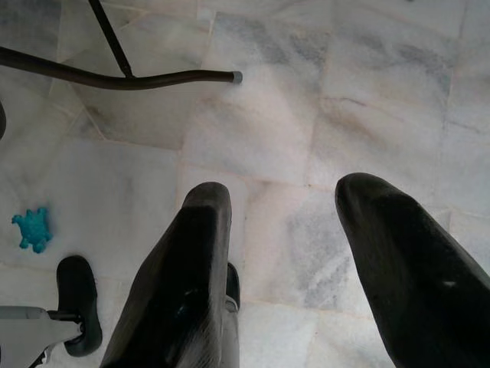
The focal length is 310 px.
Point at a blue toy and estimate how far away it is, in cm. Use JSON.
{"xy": [33, 228], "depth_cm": 62.9}
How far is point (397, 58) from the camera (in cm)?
70.7
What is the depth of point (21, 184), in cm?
65.6
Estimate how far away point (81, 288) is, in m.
0.622
